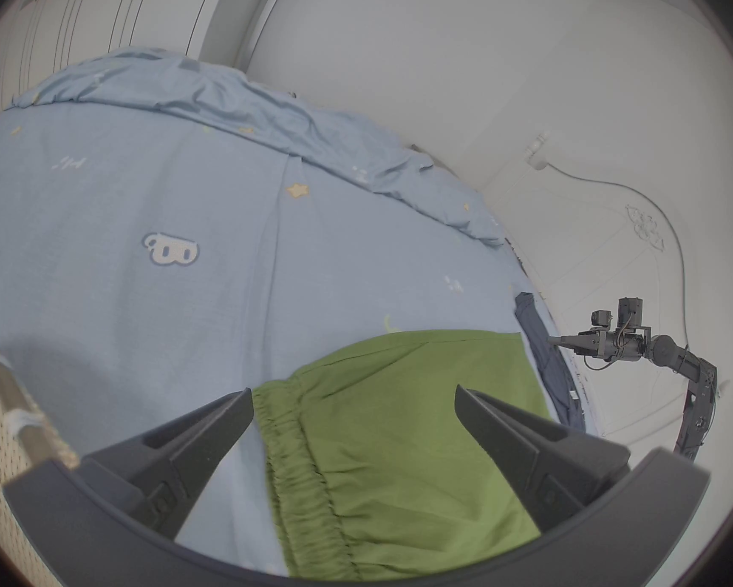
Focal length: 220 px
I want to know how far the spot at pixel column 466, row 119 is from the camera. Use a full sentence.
The spot at pixel column 466, row 119 has a depth from the camera of 119.3 centimeters.
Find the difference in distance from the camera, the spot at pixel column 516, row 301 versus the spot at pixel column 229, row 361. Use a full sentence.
The additional distance from the camera to the spot at pixel column 516, row 301, beyond the spot at pixel column 229, row 361, is 41.8 centimeters.
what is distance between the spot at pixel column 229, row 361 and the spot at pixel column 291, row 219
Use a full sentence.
Going straight from the spot at pixel column 229, row 361 to the spot at pixel column 291, row 219 covers 17.7 centimeters.
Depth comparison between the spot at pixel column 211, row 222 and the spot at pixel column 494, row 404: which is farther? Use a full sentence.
Of the spot at pixel column 211, row 222 and the spot at pixel column 494, row 404, the more distant from the viewpoint is the spot at pixel column 211, row 222.
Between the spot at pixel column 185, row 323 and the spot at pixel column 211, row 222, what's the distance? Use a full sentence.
Taking depth into account, the spot at pixel column 185, row 323 and the spot at pixel column 211, row 222 are 11.0 centimeters apart.
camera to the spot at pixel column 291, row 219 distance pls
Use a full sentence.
The distance from the camera to the spot at pixel column 291, row 219 is 24.7 centimeters.
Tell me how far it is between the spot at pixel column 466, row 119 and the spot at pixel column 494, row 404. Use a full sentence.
The spot at pixel column 466, row 119 and the spot at pixel column 494, row 404 are 179.1 centimeters apart.
